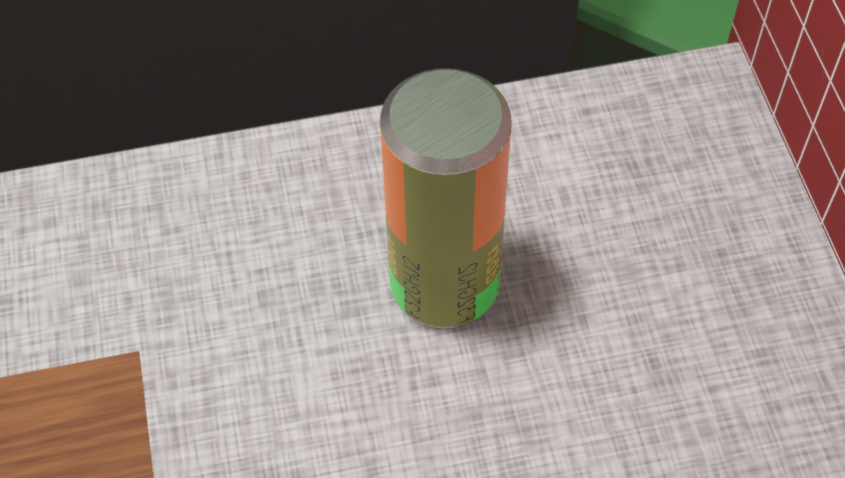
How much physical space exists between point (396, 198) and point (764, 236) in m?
0.209

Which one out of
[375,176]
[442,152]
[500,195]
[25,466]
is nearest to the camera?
[442,152]

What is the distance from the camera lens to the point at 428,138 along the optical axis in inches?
20.81

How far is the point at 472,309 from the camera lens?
24.48 inches

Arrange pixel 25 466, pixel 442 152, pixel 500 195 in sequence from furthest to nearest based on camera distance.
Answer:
1. pixel 25 466
2. pixel 500 195
3. pixel 442 152

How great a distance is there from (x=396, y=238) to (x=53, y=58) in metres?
0.562

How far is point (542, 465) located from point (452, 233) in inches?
4.60

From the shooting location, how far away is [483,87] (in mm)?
542

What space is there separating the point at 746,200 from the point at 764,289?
0.052m

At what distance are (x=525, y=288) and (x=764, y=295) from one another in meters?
0.115

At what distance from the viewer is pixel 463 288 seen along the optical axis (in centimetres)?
60.2

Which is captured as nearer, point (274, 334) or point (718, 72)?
point (274, 334)

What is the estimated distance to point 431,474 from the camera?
0.595m

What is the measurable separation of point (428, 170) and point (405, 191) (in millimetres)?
24

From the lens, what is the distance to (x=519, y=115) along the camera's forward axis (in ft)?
2.307

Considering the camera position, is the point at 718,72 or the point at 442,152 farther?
the point at 718,72

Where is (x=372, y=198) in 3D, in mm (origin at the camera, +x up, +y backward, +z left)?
(20, -676, 25)

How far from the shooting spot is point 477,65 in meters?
1.172

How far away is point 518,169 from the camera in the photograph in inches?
26.94

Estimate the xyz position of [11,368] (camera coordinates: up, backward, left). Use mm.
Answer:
(-61, -626, 192)

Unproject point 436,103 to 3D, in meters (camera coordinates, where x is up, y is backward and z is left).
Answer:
(0.055, -0.538, -0.006)

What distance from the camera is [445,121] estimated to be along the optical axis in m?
0.533

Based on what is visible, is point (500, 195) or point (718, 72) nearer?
point (500, 195)
